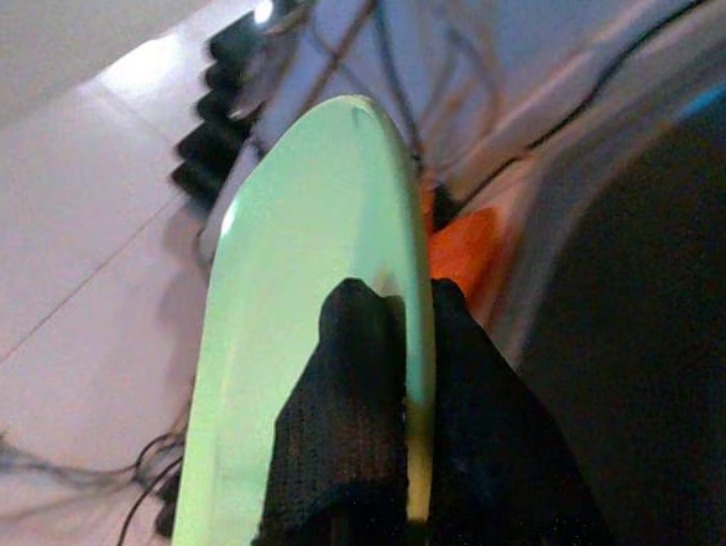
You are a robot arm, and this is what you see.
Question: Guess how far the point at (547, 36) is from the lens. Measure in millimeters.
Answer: It's 391 millimeters away.

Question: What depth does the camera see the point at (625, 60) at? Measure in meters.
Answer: 0.368 meters from the camera.

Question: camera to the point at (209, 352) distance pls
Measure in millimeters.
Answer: Roughly 266 millimeters from the viewpoint.

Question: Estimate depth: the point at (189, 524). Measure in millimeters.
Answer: About 239 millimeters from the camera.

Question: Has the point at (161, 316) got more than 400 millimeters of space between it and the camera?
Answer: yes

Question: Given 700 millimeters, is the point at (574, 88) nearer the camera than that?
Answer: yes

